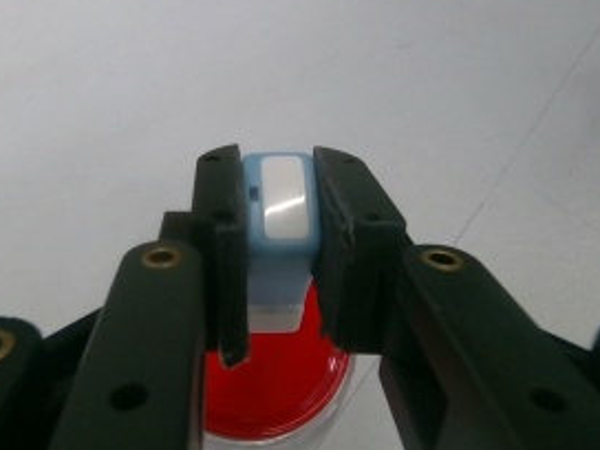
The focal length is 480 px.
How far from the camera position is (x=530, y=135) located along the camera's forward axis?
27.1cm

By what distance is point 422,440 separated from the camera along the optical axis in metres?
0.074

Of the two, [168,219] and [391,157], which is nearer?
[168,219]

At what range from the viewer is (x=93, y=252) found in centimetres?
18.4

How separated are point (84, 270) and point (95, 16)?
0.506 ft

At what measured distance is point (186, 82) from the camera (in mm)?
241

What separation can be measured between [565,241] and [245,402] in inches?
6.68

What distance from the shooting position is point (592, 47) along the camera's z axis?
323 millimetres

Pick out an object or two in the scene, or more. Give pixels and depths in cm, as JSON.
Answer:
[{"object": "pale blue block", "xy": [279, 204], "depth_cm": 10.1}]

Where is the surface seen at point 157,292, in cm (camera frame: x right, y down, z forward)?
(-2.1, 1.0, 6.8)

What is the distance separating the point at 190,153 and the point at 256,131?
0.035 metres

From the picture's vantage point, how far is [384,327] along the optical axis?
0.091 meters

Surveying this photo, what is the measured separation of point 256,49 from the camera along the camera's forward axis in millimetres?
264

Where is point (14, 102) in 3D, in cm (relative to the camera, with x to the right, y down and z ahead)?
(-13.5, -5.8, 21.3)

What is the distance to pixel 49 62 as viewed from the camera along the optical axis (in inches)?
9.04

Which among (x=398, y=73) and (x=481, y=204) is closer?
(x=481, y=204)

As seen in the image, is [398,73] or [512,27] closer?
[398,73]

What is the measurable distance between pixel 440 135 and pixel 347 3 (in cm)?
10.9
